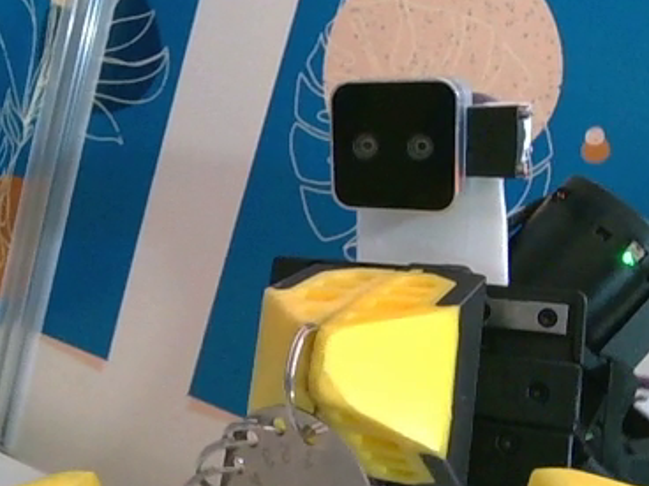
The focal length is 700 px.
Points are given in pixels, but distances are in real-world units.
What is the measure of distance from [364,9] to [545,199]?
1.582 ft

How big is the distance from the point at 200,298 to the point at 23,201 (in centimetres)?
23.9

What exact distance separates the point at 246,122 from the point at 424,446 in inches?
25.38

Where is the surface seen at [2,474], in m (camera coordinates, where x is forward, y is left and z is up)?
(0.747, 0.354, -0.255)

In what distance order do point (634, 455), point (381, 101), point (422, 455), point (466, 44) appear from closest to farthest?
point (422, 455), point (381, 101), point (634, 455), point (466, 44)

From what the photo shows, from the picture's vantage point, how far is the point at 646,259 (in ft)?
0.880

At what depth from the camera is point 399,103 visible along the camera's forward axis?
0.218 meters

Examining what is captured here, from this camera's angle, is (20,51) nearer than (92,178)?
Yes

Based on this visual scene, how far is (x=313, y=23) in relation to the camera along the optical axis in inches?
28.85

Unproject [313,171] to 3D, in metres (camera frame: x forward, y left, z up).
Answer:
(0.746, 0.013, 0.077)

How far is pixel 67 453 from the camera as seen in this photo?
2.804ft

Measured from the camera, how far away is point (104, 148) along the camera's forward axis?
2.646 feet

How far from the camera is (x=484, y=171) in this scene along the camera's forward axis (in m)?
0.220

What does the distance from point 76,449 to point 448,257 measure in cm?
75.4

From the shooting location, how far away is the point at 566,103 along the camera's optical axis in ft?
2.221

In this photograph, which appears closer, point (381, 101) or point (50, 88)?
point (381, 101)

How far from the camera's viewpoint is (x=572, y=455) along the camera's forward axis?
0.675 feet

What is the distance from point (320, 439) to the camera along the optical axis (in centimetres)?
13.7

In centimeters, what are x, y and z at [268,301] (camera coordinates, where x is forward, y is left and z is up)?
(17.3, 1.4, -1.5)

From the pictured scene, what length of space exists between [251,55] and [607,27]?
359 millimetres

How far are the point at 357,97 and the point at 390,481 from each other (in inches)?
4.61

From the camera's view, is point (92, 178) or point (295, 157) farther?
point (92, 178)

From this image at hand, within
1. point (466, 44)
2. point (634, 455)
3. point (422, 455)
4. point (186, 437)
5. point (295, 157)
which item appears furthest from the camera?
point (186, 437)
